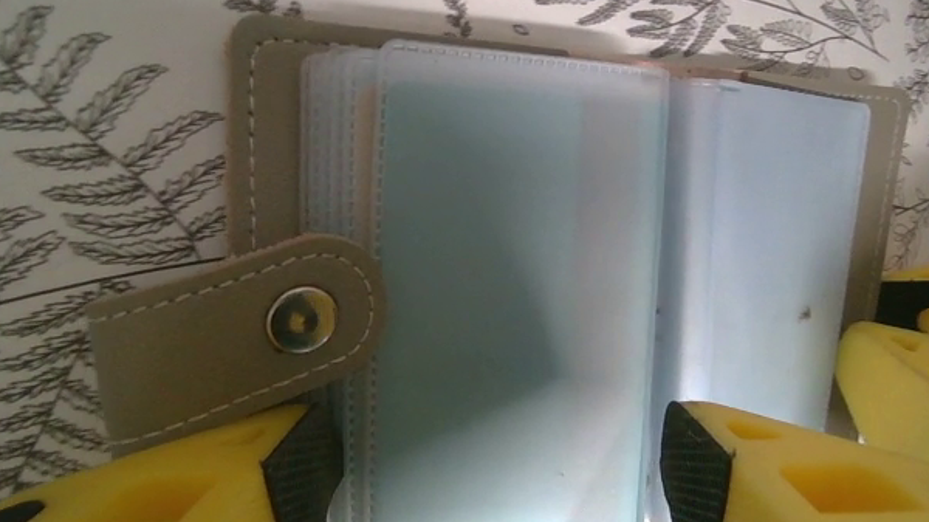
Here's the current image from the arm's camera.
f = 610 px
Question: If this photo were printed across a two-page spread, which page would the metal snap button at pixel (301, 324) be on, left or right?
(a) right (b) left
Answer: (b)

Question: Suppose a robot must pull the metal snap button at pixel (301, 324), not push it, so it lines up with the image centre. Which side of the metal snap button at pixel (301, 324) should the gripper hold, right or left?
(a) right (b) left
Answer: (a)

